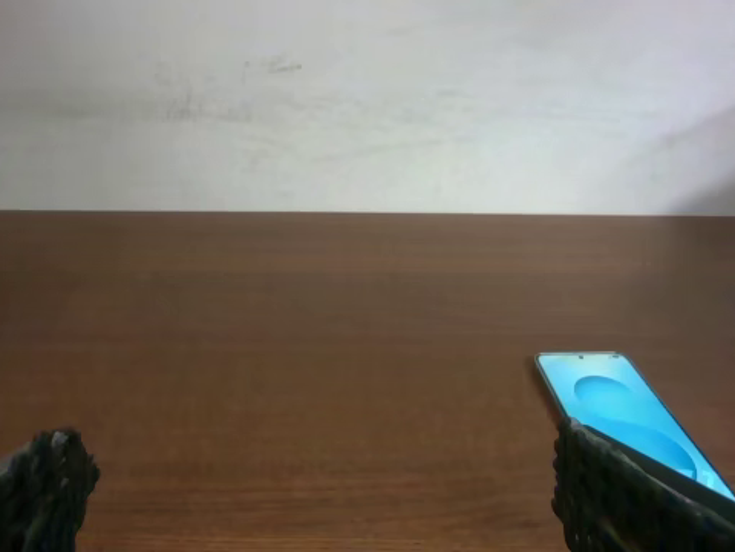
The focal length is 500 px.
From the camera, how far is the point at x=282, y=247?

533 millimeters

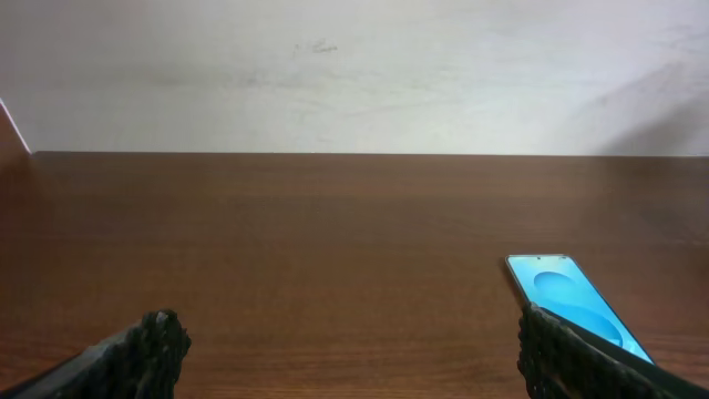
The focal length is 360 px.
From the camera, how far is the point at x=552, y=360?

82 millimeters

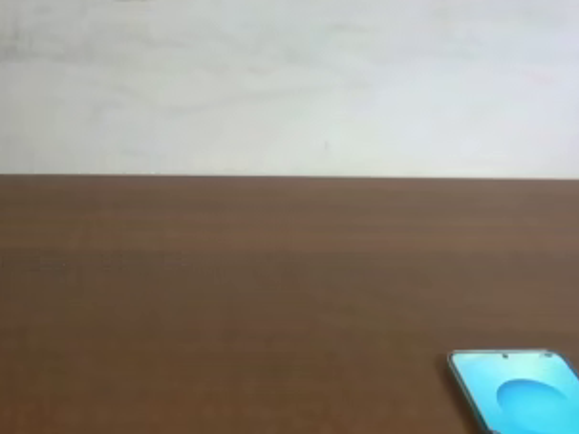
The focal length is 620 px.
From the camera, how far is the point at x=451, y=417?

352 millimeters

